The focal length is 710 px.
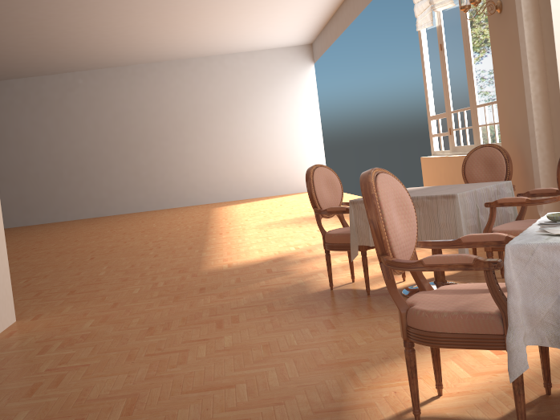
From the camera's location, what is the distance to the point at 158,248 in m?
9.51

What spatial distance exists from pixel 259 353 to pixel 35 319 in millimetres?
2427

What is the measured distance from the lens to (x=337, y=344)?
381 centimetres

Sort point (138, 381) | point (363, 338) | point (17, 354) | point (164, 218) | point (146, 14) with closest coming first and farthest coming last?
point (138, 381) → point (363, 338) → point (17, 354) → point (146, 14) → point (164, 218)

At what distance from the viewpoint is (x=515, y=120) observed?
548 cm

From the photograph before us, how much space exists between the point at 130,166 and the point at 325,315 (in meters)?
15.4

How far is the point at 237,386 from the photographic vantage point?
129 inches

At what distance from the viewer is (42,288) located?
276 inches

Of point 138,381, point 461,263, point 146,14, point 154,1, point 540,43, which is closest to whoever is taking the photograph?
point 461,263

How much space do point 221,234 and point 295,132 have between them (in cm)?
956

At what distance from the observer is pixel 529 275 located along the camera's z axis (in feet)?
7.03

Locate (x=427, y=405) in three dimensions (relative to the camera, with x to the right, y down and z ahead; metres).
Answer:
(0.56, 0.75, 2.80)

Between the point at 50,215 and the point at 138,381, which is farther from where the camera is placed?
the point at 50,215

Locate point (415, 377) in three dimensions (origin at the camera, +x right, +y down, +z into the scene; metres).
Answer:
(0.49, 0.60, 2.63)

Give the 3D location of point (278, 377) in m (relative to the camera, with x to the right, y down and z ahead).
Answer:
(-0.01, 0.78, 3.34)

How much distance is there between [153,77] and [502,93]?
48.1ft

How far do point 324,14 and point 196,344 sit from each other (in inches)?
491

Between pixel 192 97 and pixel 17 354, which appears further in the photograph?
pixel 192 97

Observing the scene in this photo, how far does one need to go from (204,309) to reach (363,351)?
1.75 m

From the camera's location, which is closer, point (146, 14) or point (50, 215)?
point (146, 14)

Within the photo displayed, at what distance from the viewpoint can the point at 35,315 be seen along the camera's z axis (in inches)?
221

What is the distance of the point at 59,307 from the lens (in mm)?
5808

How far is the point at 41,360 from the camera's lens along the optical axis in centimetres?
414
